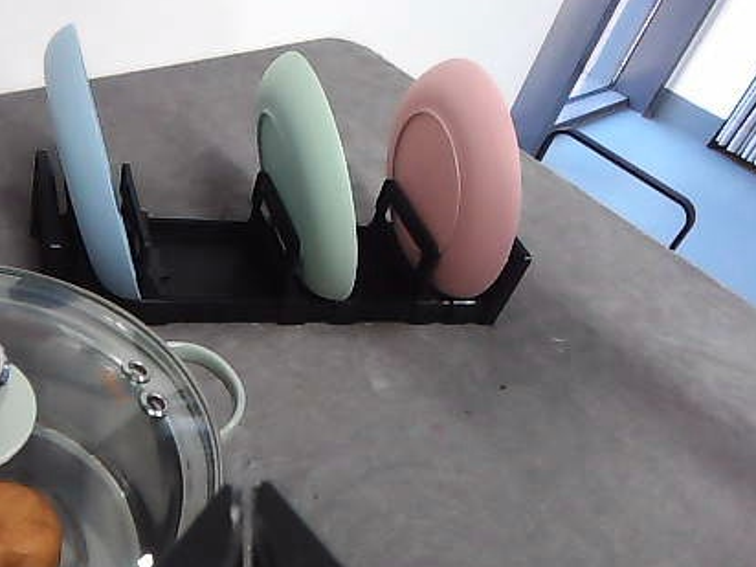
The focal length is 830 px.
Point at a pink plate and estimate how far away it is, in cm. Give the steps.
Location: (455, 144)
Endpoints: (422, 76), (500, 269)
Span in pixels = sqrt((500 - 422)^2 + (269 - 76)^2) = 208 px
Actual span: about 17.3 cm
Distance = focal length * actual span / span in pixels = 830 * 17.3 / 208 = 69.0 cm
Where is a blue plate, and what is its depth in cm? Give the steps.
Location: (68, 88)
Endpoints: (55, 35), (116, 294)
Span in pixels = sqrt((116 - 55)^2 + (294 - 35)^2) = 266 px
Actual span: about 17.9 cm
Distance = focal length * actual span / span in pixels = 830 * 17.9 / 266 = 55.9 cm
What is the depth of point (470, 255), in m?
0.674
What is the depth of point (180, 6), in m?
0.960
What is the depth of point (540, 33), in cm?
167.7
